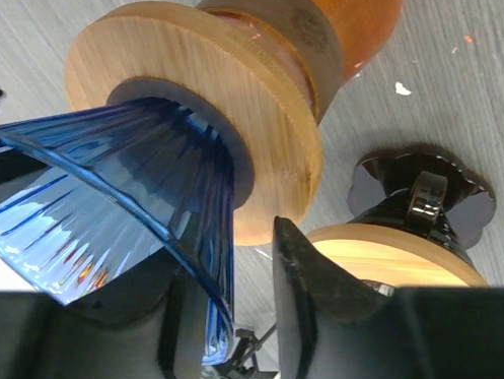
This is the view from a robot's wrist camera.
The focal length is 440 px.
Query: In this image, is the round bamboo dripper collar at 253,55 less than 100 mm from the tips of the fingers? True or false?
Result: True
